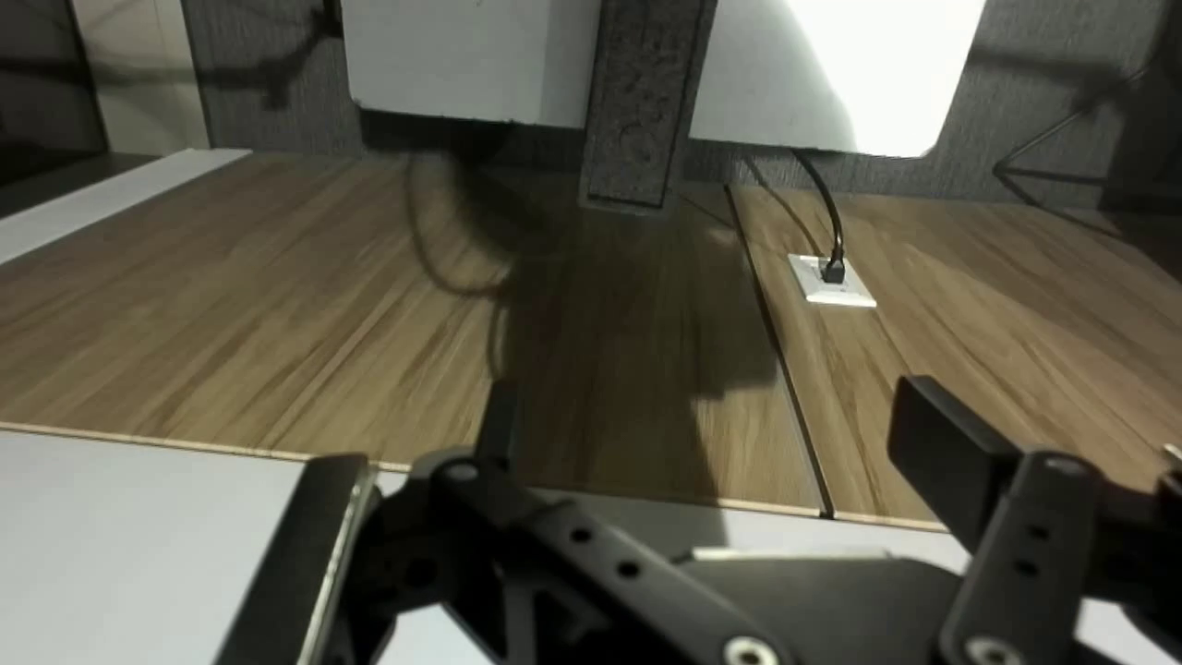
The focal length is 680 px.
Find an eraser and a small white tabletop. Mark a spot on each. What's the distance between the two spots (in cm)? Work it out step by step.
Eraser: at (646, 102), depth ≈ 32.3 cm
Small white tabletop: at (471, 65), depth ≈ 34.4 cm
Gap across the image ≈ 9.1 cm
Depth gap = 34.4 − 32.3 = 2.1 cm
Distance = √(gap across the image² + depth gap²) = √(9.1² + 2.1²) = 9.3 cm
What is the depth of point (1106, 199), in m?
1.227
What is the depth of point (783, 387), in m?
0.659
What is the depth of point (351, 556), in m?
0.094
